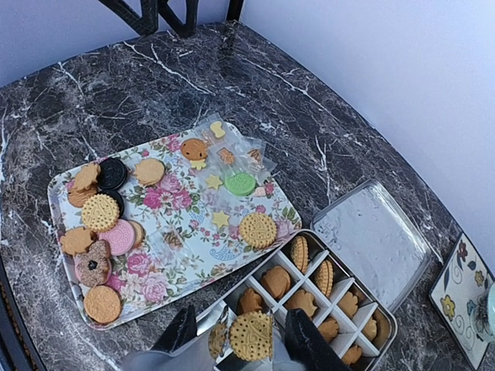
### If the photo were mistakenly rotated 180 degrees and then flipped top-to-bottom, which side of centre would the round tan cookie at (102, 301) be on, right or left?
Right.

### Stitching this image onto the right end of a panorama, would the round tan cookie sit nearer the stitch line than the far edge?
Yes.

